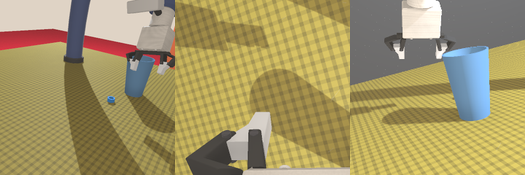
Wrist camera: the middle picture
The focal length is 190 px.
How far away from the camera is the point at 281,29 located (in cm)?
23.1

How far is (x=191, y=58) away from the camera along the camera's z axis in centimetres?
28.4

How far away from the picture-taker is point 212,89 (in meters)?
0.277

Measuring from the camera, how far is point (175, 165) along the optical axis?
31.3 cm

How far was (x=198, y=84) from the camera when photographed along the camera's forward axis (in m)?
0.284

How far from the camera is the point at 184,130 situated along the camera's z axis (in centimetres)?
30.1

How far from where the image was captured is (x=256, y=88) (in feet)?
0.826

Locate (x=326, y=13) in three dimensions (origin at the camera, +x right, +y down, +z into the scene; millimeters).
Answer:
(74, -86, 209)

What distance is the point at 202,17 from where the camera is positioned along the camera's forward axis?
27.1 cm

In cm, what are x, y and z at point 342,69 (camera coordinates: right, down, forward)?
(9.3, -2.1, 20.7)

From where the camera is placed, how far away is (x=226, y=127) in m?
0.274

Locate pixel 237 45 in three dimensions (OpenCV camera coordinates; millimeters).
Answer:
(-31, -55, 256)
